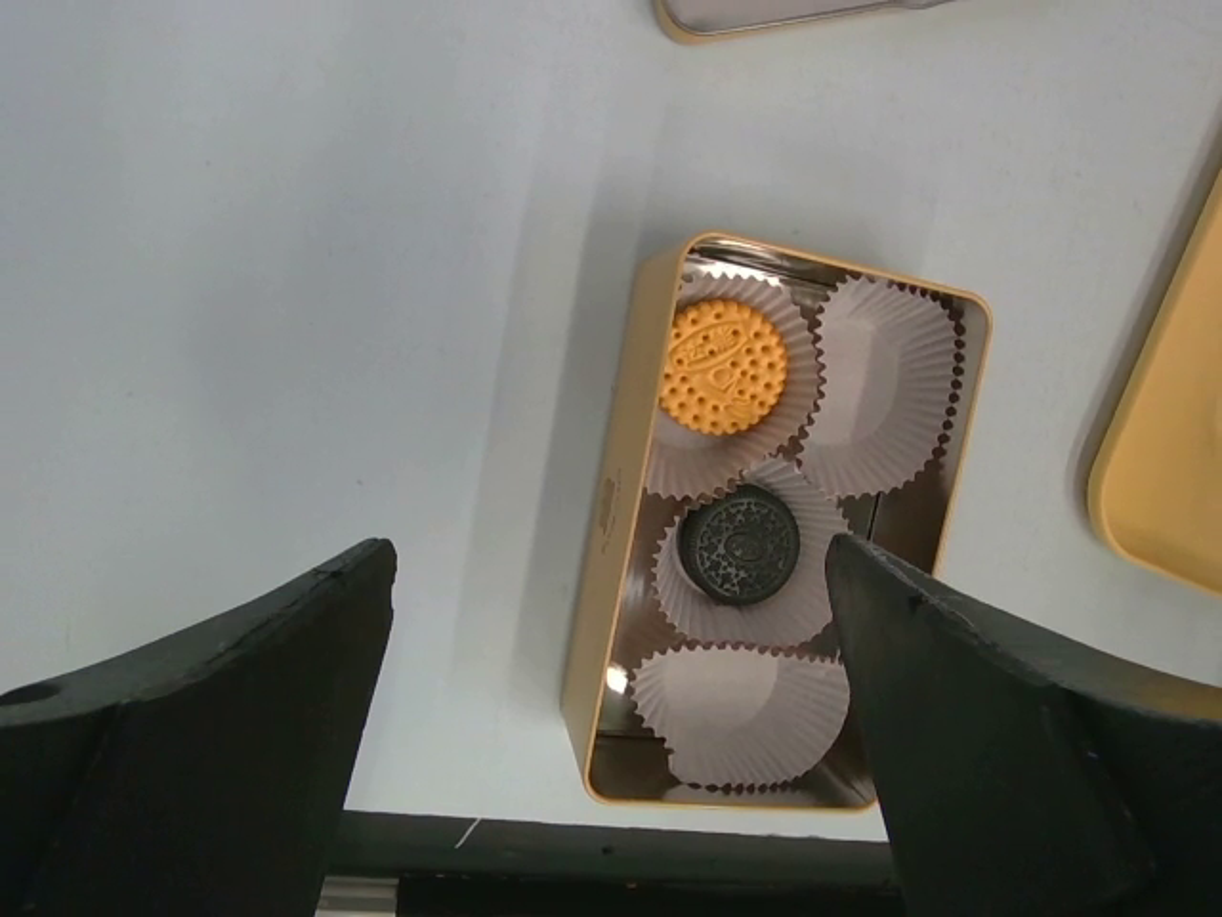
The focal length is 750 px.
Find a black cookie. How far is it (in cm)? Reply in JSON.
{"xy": [739, 543], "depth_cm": 28.1}
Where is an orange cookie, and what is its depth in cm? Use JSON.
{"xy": [728, 362], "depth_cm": 26.3}
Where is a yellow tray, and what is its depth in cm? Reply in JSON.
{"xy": [1156, 476], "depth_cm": 33.6}
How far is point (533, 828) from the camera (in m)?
0.305
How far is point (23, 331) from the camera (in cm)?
23.2
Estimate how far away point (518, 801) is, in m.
0.295
